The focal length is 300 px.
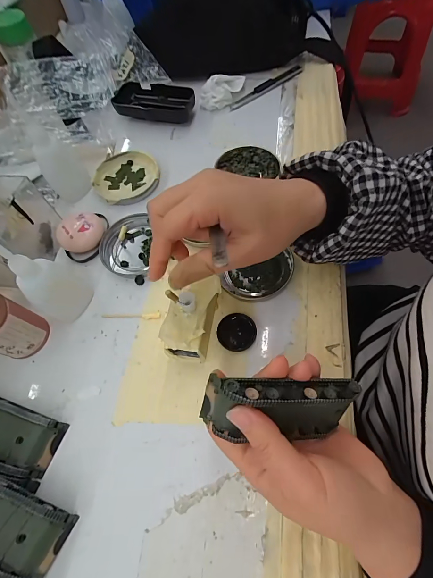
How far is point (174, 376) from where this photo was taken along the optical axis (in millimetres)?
266

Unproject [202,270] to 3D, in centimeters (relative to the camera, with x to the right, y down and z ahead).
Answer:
(-0.9, -1.2, 21.7)

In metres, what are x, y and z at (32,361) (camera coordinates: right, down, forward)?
(-0.172, 0.070, 0.295)

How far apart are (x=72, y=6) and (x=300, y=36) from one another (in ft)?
1.43

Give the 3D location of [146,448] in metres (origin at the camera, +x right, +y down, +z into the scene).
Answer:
(-0.056, 0.132, 0.242)

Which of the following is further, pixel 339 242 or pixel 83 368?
pixel 83 368

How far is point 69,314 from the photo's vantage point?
0.30 metres

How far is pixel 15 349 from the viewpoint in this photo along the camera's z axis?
27.8 cm

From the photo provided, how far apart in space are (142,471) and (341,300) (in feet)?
0.76

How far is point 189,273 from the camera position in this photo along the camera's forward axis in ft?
0.71

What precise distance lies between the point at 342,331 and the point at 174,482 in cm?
19.1

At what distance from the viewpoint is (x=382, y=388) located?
0.913ft

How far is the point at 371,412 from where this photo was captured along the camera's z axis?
0.30 m

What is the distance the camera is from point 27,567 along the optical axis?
0.671ft

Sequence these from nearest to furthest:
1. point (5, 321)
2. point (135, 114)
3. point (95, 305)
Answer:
1. point (5, 321)
2. point (95, 305)
3. point (135, 114)

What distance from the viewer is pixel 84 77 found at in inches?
17.72

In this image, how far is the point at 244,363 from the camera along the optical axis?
262 millimetres

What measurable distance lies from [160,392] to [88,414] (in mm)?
63

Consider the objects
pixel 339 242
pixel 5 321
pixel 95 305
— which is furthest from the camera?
pixel 95 305

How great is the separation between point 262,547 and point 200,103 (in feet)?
1.66

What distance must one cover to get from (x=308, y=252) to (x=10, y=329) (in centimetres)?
26.5

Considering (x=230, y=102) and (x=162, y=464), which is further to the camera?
(x=230, y=102)

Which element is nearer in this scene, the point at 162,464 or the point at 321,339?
the point at 162,464
